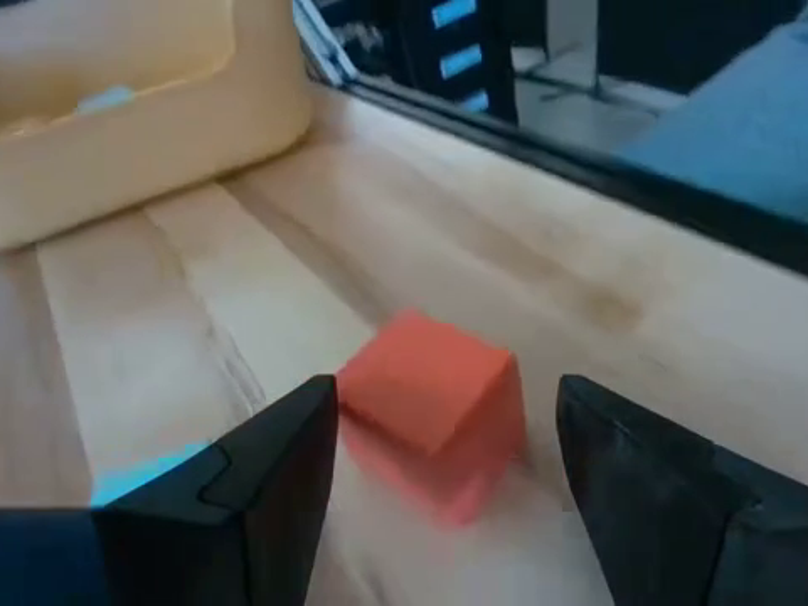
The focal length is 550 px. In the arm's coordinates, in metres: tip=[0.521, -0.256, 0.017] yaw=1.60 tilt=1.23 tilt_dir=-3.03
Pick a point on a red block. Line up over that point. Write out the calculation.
Red block: at (430, 404)
Where the gripper would land: (454, 402)
Error right in the picture ≈ -0.004 m
Error up in the picture ≈ -0.004 m
Picture right, in the arm's axes = (cos(yaw), sin(yaw)) = (cos(1.60), sin(1.60)) = (-0.029, 1.000)
Picture up, in the arm's axes = (-sin(yaw), cos(yaw)) = (-1.000, -0.029)
Move = error right · picture right + error up · picture up = -0.004 · (-0.029, 1.000) + (-0.004) · (-1.000, -0.029) = (0.004, -0.004) m
New position = tip + move = (0.521, -0.256) + (0.004, -0.004) = (0.525, -0.260) m
Distance to move = √(0.004² + (-0.004)²) = 0.006 m
Lined up already (within 0.02 m)? 0.006 < 0.02, so yes
